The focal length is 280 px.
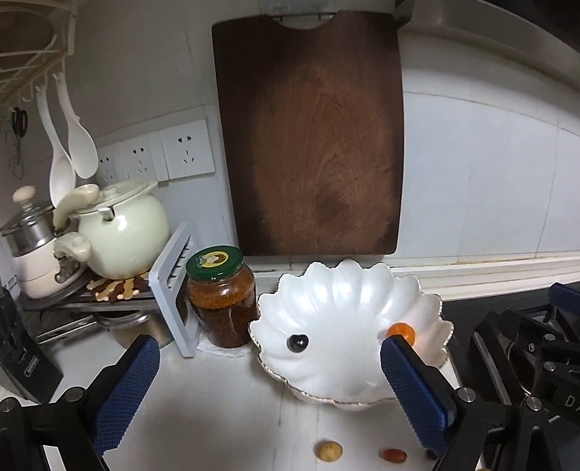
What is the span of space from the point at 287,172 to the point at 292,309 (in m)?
0.217

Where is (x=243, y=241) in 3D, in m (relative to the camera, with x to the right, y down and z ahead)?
(-0.079, 0.009, 0.459)

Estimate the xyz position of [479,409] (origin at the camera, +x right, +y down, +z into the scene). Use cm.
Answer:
(5.7, 4.8, 5.4)

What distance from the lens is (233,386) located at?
1.114 ft

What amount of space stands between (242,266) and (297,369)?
16.3 centimetres

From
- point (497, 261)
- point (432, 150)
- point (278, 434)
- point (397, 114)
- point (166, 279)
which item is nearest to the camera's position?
point (278, 434)

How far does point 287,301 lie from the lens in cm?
43.8

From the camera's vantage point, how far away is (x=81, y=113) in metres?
0.383

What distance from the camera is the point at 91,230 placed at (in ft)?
1.023

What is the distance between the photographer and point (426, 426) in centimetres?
6.2

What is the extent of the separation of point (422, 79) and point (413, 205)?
21.5cm

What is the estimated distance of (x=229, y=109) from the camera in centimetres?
36.7

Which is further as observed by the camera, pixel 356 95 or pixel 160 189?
pixel 160 189

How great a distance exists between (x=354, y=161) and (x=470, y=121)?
23.0cm

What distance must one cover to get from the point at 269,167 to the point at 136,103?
0.264 metres

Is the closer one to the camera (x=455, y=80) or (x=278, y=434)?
(x=278, y=434)

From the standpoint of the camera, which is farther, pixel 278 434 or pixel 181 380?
pixel 181 380

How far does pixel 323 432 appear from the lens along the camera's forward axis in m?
0.270

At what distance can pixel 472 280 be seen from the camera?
48.5 centimetres

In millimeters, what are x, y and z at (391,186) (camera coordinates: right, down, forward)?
(156, -76, 399)

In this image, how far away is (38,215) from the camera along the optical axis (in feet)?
1.034

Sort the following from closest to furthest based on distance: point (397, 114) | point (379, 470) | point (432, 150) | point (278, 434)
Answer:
1. point (379, 470)
2. point (278, 434)
3. point (397, 114)
4. point (432, 150)

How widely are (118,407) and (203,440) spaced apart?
11.23 inches
